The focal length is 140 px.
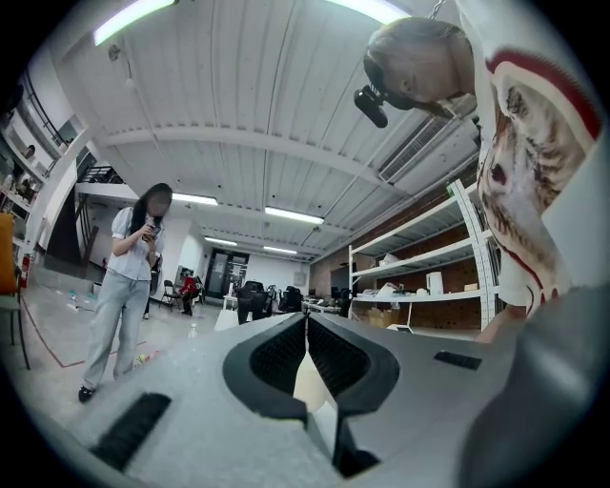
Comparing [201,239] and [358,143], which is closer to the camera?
[358,143]

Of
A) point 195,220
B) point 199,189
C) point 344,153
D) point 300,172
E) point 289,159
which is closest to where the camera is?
point 344,153

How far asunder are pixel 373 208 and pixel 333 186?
4.007ft

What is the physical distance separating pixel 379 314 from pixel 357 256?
1.884 m

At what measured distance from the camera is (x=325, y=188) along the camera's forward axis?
2.691 m

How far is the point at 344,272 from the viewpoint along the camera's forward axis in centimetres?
330.9

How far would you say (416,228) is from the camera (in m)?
1.599

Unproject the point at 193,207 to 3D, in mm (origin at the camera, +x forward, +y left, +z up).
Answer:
(3354, 3102, 987)

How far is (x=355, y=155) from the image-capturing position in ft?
6.325

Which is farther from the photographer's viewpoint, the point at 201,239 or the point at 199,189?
the point at 201,239

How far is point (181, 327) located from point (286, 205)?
3627 millimetres

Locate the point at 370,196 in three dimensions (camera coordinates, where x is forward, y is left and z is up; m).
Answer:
(2.794, -1.359, 0.966)

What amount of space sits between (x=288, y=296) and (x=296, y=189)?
302.5 cm

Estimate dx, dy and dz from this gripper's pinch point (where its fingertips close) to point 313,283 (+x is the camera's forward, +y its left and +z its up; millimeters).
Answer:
(5885, -315, -1697)

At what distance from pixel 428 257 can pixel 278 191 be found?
277.2 centimetres

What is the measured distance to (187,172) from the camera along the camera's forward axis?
2.267 metres

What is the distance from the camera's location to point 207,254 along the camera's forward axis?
513.8 cm

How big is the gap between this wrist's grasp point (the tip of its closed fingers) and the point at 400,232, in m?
2.085

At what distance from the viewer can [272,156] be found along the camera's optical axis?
6.812ft

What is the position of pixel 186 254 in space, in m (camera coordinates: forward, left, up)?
(4.085, 4.073, -0.388)

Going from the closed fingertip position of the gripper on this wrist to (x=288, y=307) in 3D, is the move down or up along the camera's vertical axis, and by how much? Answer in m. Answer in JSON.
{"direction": "down", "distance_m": 1.789}

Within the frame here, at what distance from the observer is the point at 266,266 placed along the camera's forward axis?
18.592 feet

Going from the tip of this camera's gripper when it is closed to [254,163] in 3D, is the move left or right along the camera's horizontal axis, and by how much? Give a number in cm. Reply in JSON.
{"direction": "left", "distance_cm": 87.4}

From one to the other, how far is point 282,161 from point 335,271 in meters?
2.873

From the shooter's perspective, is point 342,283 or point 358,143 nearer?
point 358,143

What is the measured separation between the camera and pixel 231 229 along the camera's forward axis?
4.952 meters

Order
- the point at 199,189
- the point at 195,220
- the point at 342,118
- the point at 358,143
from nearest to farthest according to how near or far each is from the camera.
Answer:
the point at 342,118
the point at 358,143
the point at 199,189
the point at 195,220
